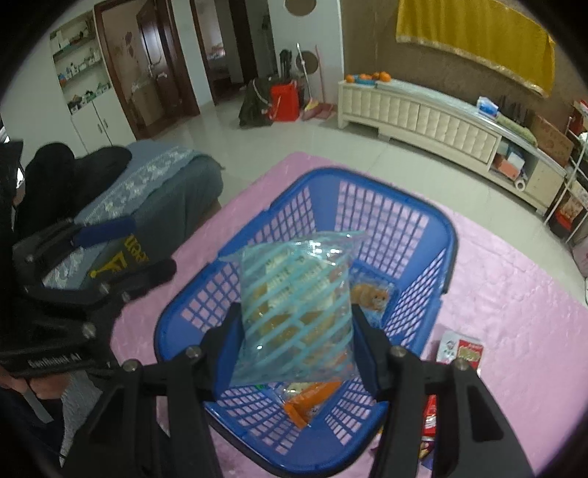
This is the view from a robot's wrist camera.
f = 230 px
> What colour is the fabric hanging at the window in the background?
Yellow.
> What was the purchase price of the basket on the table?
The price of the basket cannot be determined from the photo.
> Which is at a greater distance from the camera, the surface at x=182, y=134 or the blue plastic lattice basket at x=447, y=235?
surface at x=182, y=134
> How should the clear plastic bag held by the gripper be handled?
Grip gently to avoid tearing it.
